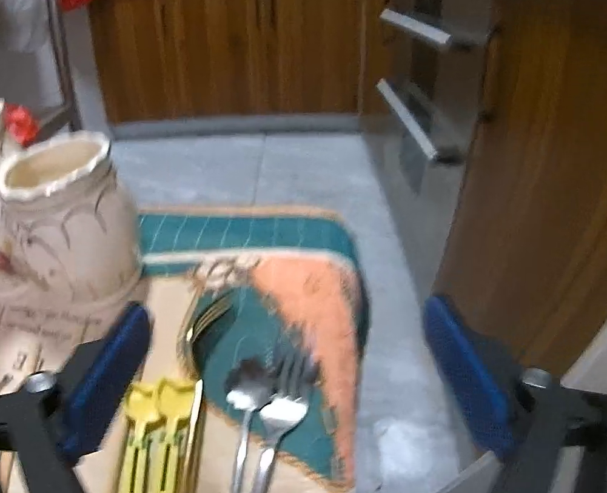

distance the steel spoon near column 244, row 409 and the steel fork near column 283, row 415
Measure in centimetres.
2.0 cm

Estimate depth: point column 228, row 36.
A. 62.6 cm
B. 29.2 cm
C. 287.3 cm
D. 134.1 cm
D.

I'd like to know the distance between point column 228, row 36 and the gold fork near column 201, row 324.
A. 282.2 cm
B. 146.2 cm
B.

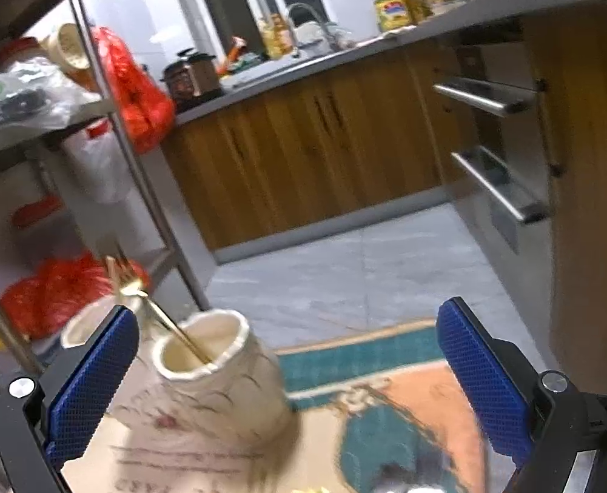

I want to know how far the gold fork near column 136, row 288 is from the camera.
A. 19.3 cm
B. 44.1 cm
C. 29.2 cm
C.

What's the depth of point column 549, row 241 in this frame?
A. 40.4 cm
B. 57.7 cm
B.

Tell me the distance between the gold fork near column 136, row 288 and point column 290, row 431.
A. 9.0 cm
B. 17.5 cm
B.

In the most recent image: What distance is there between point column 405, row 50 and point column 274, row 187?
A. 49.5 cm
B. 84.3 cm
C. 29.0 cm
B.

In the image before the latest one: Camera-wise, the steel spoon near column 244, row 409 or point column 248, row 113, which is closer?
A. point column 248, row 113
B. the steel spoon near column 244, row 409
B.

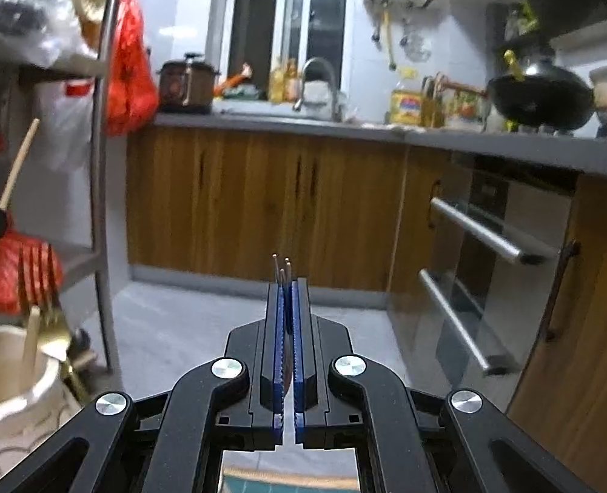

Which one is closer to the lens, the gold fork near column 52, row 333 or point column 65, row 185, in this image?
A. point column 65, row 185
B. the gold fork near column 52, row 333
B.

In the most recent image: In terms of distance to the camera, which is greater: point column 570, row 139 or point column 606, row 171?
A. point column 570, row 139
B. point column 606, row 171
A.

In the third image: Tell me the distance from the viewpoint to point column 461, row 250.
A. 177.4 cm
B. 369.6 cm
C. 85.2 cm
C.

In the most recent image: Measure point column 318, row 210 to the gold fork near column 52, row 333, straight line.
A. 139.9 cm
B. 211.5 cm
A.

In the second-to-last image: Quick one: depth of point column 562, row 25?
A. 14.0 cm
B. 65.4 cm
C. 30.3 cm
C.

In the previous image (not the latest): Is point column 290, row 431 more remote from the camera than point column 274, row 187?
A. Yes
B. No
B.

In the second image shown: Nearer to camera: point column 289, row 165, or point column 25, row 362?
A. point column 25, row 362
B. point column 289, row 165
A.

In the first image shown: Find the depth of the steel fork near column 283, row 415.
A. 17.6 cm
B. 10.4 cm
A.

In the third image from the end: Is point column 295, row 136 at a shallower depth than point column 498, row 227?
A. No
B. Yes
A.

